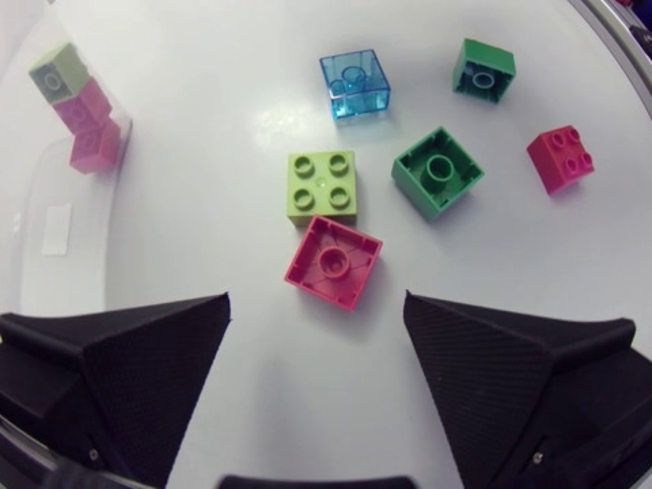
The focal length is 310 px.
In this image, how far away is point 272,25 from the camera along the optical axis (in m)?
0.187

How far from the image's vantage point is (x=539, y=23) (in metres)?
0.169

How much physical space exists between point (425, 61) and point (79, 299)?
0.934 feet

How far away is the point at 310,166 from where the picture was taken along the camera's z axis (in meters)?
0.135

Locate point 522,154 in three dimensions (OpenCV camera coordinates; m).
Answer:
(0.117, -0.051, 0.151)

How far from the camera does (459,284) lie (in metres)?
0.142

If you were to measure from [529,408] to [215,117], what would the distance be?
0.204 meters

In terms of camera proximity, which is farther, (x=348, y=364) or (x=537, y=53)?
(x=537, y=53)

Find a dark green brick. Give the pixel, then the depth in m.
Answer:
[439, 171], 0.140 m

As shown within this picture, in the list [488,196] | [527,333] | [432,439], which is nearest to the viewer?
[527,333]

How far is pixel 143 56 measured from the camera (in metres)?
0.198

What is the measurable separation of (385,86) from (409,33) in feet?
0.260

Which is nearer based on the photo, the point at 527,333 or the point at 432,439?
the point at 527,333

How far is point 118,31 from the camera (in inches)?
8.51

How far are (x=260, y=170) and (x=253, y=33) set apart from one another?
12.1cm

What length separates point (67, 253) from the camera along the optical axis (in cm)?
16.8

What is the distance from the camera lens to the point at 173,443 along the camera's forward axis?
65 mm

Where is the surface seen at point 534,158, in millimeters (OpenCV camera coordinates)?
(124, -48, 146)
